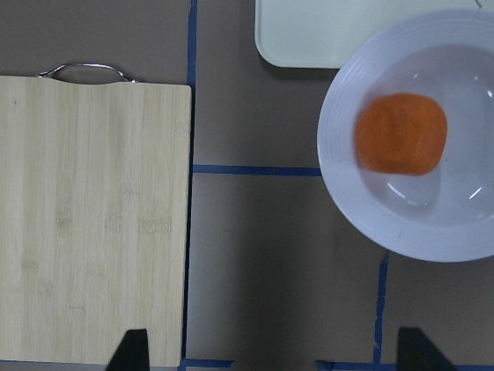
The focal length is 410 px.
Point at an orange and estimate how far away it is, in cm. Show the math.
Position in the image: (401, 134)
Edge pixels: (355, 129), (445, 137)
Size in pixels = sqrt((445 - 355)^2 + (137 - 129)^2) = 90 px
Real size ≈ 9.9 cm
Depth = focal length * real size / size in pixels = 410 * 9.9 / 90 = 45.1 cm
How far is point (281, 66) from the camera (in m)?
0.46
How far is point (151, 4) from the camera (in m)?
0.47
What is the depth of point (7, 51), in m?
0.47
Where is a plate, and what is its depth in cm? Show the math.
Position in the image: (412, 234)
Edge pixels: (416, 16), (416, 258)
Size in pixels = 258 - 16 = 242 px
Real size ≈ 25.1 cm
Depth = focal length * real size / size in pixels = 410 * 25.1 / 242 = 42.5 cm
